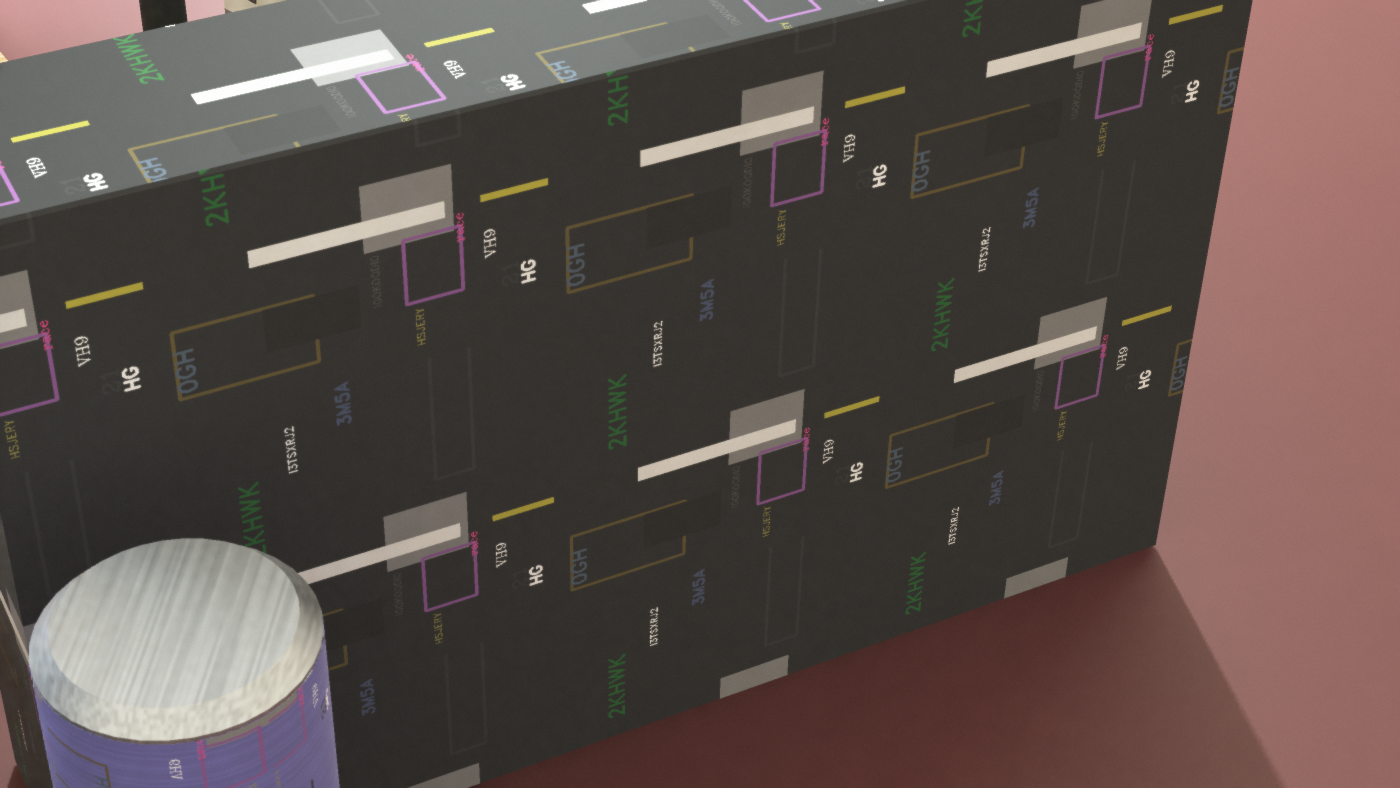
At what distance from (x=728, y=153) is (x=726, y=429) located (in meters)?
0.07

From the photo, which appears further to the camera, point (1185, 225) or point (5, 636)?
point (1185, 225)

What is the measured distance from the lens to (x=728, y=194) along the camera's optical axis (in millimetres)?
533

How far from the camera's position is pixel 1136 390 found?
0.64 metres

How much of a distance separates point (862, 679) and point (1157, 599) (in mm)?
86

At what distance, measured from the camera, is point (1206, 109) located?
0.59 meters

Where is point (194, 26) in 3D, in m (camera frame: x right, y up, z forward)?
(-0.104, 0.075, 0.511)

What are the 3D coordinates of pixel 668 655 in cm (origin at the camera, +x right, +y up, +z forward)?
(-0.8, -6.4, 60.8)

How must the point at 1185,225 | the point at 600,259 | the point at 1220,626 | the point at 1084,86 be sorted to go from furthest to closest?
the point at 1220,626 → the point at 1185,225 → the point at 1084,86 → the point at 600,259

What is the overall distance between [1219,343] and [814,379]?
0.22 meters

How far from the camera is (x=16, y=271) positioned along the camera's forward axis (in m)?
0.46

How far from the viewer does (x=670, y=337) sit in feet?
1.80

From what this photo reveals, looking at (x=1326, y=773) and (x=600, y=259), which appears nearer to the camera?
(x=600, y=259)

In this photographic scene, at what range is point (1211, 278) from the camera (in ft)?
2.56

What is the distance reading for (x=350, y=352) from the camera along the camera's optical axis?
1.669ft

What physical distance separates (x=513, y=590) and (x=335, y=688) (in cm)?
4.6

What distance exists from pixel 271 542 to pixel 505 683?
83mm

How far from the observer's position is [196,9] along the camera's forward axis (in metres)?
0.90

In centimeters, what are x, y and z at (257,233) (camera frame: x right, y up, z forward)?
(-8.6, 3.1, 48.1)

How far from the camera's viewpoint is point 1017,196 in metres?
0.57

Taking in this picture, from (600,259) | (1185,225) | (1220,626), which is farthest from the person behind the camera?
(1220,626)

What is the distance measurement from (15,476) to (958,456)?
0.24 meters
